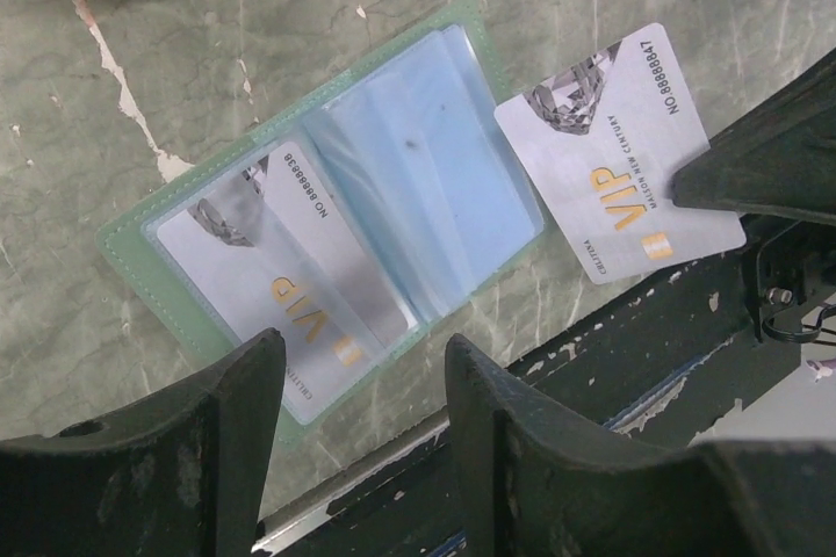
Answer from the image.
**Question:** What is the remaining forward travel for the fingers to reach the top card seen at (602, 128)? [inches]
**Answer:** 2.3 inches

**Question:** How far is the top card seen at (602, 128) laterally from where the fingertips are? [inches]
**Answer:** right: 3.0 inches

